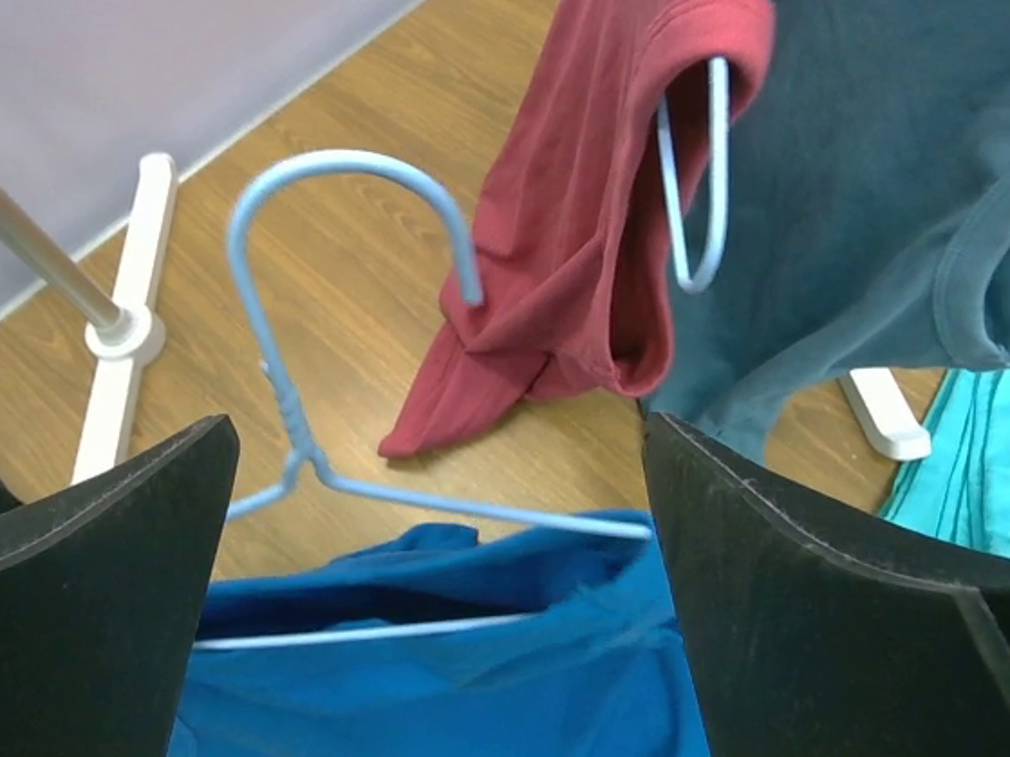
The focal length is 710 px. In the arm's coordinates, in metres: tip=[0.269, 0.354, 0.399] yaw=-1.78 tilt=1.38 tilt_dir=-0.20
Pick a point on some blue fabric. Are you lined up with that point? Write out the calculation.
Blue fabric: at (575, 685)
Where the gripper would land if lowered straight down: (500, 641)
Offset right in the picture ~ 0.045 m
Offset up in the picture ~ -0.031 m
Picture right, in the arm's axes = (cos(yaw), sin(yaw)) = (cos(-1.78), sin(-1.78)) = (-0.208, -0.978)
Picture up, in the arm's axes = (-sin(yaw), cos(yaw)) = (0.978, -0.208)
Move = offset right * picture right + offset up * picture up = 0.045 * (-0.208, -0.978) + (-0.031) * (0.978, -0.208) = (-0.040, -0.038) m
Target = tip + move = (0.269, 0.354) + (-0.040, -0.038) = (0.229, 0.316) m
Distance to move = sqrt((-0.040)**2 + (-0.038)**2) = 0.055 m
Lined up (within 0.02 m)? 0.055 >= 0.02, so no
